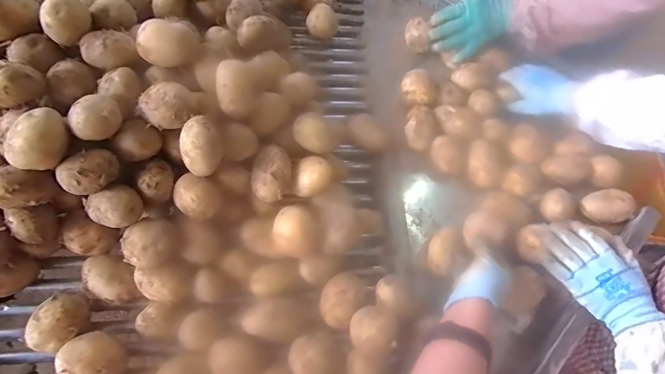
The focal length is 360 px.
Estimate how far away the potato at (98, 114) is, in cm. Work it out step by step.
Edge pixels: (67, 117), (123, 117)
Actual span ≈ 6.9 cm
Span in the image = 123 - 67 = 56 px
Distance = focal length × actual span / span in the image = 360 × 6.9 / 56 = 44.4 cm
